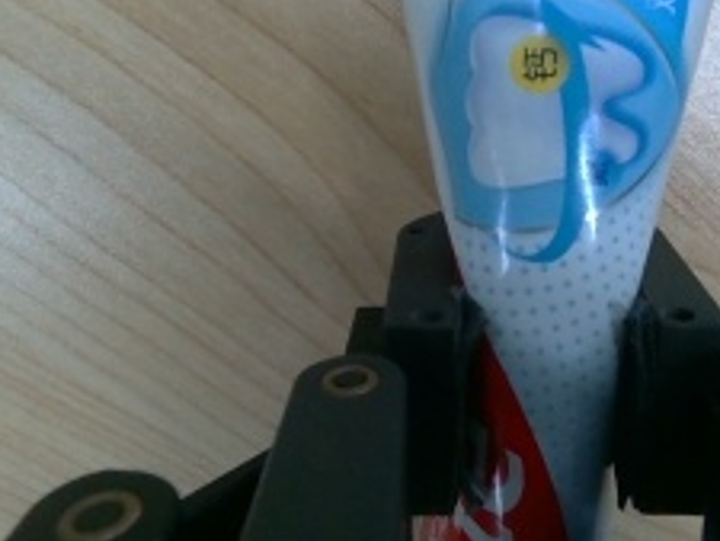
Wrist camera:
[request] Now determine: the spot at <104, 363> or the toothpaste tube located at <555, 84>, which is farther from the camera?
[reply] the spot at <104, 363>
[request] What's the z-distance of the spot at <1, 232> from the camera?
[reply] approximately 13.2 cm
[request] What's the length of the vector from the toothpaste tube located at <555, 84> to the spot at <1, 232>?
[reply] approximately 10.5 cm
[request] the camera and the spot at <433, 286> less than 5 cm apart?
[reply] no
[request] How far does the camera sit from the spot at <712, 420>?
[reply] approximately 7.0 cm
[request] The spot at <286, 180> — depth?
[reply] approximately 12.1 cm
[request] Which is farther out, the spot at <36, 203> or the spot at <552, 264>?
[reply] the spot at <36, 203>
